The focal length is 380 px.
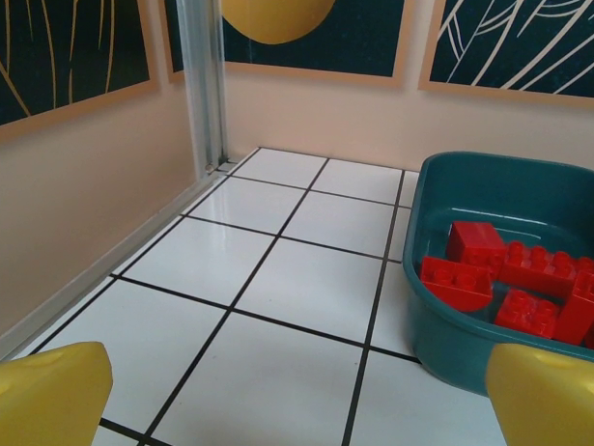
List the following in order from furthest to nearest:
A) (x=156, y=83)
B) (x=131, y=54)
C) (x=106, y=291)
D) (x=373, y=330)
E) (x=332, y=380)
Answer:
(x=156, y=83) → (x=131, y=54) → (x=106, y=291) → (x=373, y=330) → (x=332, y=380)

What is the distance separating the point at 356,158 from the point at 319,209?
0.141 m

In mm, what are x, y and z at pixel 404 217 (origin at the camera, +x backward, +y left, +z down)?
(-395, -110, -5)

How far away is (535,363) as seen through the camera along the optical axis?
0.079 meters

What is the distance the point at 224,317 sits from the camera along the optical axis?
27.1cm

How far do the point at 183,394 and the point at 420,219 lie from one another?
218 millimetres

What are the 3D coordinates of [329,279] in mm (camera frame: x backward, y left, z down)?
(-307, -26, 45)

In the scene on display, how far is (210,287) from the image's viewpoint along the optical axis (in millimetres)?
294

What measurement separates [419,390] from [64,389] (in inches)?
7.99

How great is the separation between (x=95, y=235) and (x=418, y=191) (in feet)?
1.006

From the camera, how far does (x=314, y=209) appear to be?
399mm

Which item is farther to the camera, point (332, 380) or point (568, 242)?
point (568, 242)

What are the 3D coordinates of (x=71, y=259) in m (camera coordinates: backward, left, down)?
(-0.351, 0.210, 0.034)

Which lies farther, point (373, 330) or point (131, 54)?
point (131, 54)

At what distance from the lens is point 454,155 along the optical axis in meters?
0.369

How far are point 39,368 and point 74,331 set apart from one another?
206 mm

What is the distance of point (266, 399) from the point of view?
0.218 meters

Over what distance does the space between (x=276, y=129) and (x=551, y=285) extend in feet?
1.199

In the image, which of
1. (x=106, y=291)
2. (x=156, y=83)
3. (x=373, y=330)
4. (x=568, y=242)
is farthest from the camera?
(x=156, y=83)

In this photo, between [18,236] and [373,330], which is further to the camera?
[18,236]

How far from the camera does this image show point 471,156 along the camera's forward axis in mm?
370

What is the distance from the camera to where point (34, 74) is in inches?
11.40

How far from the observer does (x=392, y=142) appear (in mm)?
481
